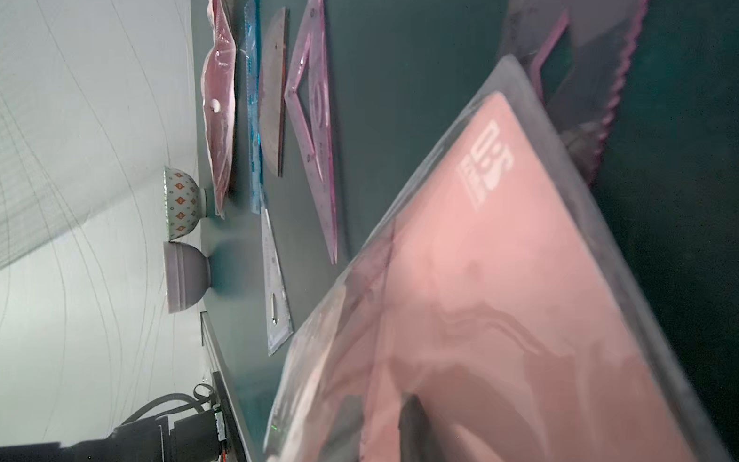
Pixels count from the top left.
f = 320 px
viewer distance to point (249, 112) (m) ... 0.285
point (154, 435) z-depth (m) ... 0.375
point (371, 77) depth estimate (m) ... 0.132
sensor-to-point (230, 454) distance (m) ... 0.402
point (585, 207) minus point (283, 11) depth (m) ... -0.140
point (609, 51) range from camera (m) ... 0.065
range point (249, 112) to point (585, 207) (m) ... 0.282
